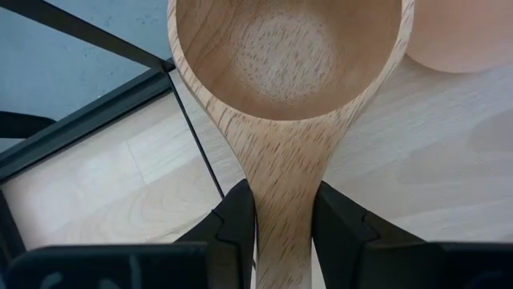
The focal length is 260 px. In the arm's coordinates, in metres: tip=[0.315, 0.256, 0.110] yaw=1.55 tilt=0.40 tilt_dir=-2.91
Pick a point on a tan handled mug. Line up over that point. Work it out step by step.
Tan handled mug: at (285, 55)
Where the gripper would land: (282, 192)
Offset right in the image: about 0.001 m
Offset up in the image: about 0.064 m
Image right, in the arm's axes = (cos(yaw), sin(yaw)) = (cos(1.55), sin(1.55)) = (0.021, 1.000)
Image up, in the arm's axes = (-sin(yaw), cos(yaw)) = (-1.000, 0.021)
Move = offset right * image right + offset up * image up = 0.001 * (0.021, 1.000) + 0.064 * (-1.000, 0.021) = (-0.064, 0.002) m
Target = tip + move = (0.315, 0.256) + (-0.064, 0.002) = (0.251, 0.258) m
Distance to move = sqrt((-0.064)^2 + 0.002^2) = 0.064 m
Lined up before the move (within 0.02 m)? 0.064 >= 0.02, so no
